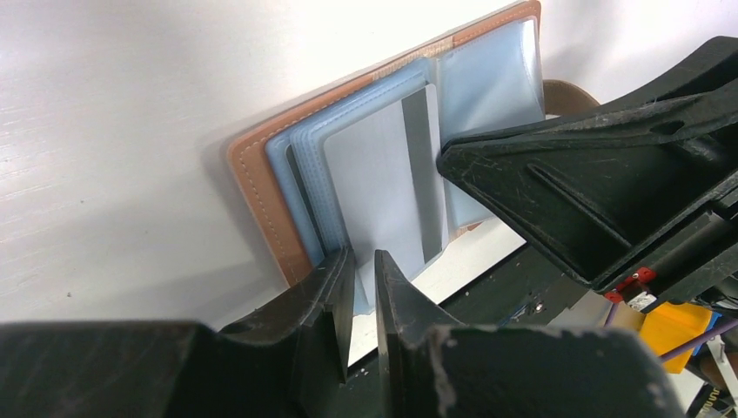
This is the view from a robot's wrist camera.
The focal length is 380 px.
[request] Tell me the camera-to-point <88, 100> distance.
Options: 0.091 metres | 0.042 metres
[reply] 0.091 metres
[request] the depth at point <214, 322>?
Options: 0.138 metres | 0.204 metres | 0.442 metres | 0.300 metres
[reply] 0.138 metres
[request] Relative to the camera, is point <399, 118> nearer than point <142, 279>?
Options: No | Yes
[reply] No
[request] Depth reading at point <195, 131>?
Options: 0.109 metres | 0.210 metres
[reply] 0.109 metres
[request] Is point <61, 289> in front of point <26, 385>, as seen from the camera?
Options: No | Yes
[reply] No
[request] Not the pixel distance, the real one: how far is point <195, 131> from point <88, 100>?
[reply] 0.026 metres
